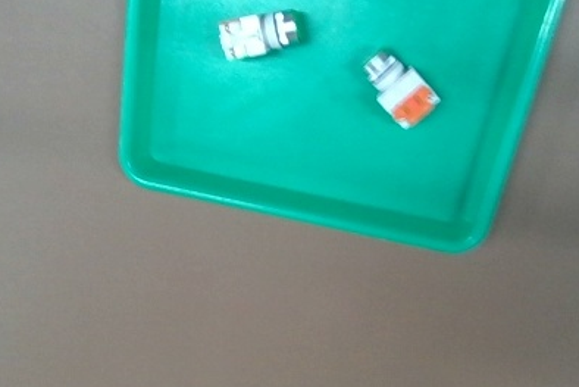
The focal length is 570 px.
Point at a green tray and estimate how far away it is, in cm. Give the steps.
Location: (285, 134)
Edge pixels: (127, 34), (531, 101)
Apparent size = √((531 - 127)² + (101 - 34)²) = 410 px
Actual size ≈ 33.6 cm
Distance from the camera = focal length · actual size / apparent size = 570 · 33.6 / 410 = 46.7 cm
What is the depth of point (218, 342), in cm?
60.6
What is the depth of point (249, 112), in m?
0.51
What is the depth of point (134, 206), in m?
0.56
